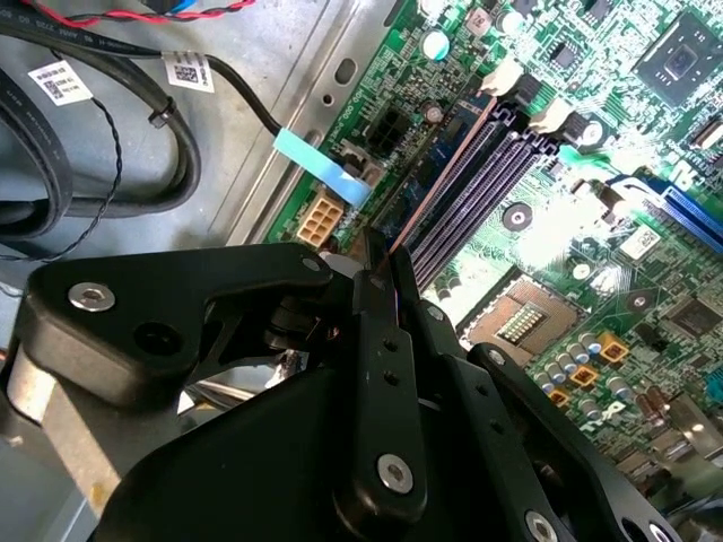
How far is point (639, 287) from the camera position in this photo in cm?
19.6

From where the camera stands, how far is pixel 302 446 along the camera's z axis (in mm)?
69

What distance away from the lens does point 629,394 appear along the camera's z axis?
21.9cm

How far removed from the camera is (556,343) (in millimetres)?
211

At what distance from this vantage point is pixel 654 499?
232mm

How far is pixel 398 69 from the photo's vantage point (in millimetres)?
149

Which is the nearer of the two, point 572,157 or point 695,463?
point 572,157

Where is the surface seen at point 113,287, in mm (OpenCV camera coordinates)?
(-41, 3, 73)

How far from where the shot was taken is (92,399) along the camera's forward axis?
65 mm

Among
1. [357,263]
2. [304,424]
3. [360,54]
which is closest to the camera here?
[304,424]

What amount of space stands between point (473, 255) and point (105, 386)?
0.492ft

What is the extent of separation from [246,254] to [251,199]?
0.090 m

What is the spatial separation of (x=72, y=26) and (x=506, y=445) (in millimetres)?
158

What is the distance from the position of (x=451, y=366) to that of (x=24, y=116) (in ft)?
0.477

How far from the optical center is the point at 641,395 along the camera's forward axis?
230mm

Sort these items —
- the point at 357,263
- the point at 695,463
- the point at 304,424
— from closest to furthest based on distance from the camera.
the point at 304,424, the point at 357,263, the point at 695,463

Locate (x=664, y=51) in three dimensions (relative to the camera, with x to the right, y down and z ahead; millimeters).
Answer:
(101, -73, 147)

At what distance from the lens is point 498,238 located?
0.183 meters

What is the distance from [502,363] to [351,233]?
0.085 meters

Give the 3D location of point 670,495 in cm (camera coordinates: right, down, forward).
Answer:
(16.0, 11.6, 22.9)

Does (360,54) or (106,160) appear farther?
(106,160)

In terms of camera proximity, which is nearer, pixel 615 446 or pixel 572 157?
pixel 572 157

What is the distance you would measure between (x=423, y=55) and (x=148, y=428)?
0.135 metres
